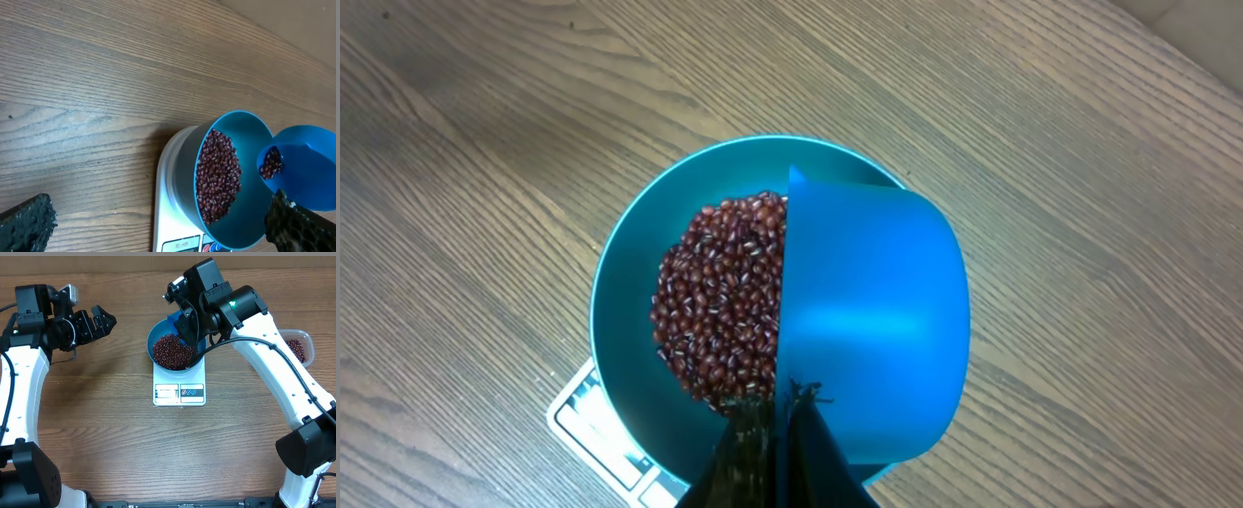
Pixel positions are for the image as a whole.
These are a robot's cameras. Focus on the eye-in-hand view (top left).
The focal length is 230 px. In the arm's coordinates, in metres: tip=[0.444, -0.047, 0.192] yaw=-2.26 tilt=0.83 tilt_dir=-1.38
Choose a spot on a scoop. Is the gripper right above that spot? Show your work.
Scoop: pixel (311, 171)
Where the gripper would land: (64, 176)
Gap right in the picture ≈ 0.191 m
Gap up in the picture ≈ 0.009 m
Picture right, in the arm's axes = (cos(yaw), sin(yaw)) = (cos(-2.26), sin(-2.26)) = (-0.636, -0.772)
Picture up, in the arm's axes = (-sin(yaw), cos(yaw)) = (0.772, -0.636)
Move = gap right × picture right + gap up × picture up = 0.191 × (-0.636, -0.772) + 0.009 × (0.772, -0.636) = (-0.115, -0.153) m
Target = tip + move = (0.444, -0.047) + (-0.115, -0.153) = (0.329, -0.200) m
Distance to move = √((-0.115)² + (-0.153)²) = 0.191 m
Lined up (within 0.02 m)? 0.191 ≥ 0.02, so no
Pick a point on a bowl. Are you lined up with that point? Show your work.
Bowl: pixel (248, 209)
Where the gripper would land: (64, 176)
Gap right in the picture ≈ 0.241 m
Gap up in the picture ≈ -0.052 m
Picture right, in the arm's axes = (cos(yaw), sin(yaw)) = (cos(-2.26), sin(-2.26)) = (-0.636, -0.772)
Picture up, in the arm's axes = (-sin(yaw), cos(yaw)) = (0.772, -0.636)
Move = gap right × picture right + gap up × picture up = 0.241 × (-0.636, -0.772) + (-0.052) × (0.772, -0.636) = (-0.193, -0.153) m
Target = tip + move = (0.444, -0.047) + (-0.193, -0.153) = (0.251, -0.200) m
Distance to move = √((-0.193)² + (-0.153)²) = 0.246 m
Lined up (within 0.02 m)? 0.246 ≥ 0.02, so no
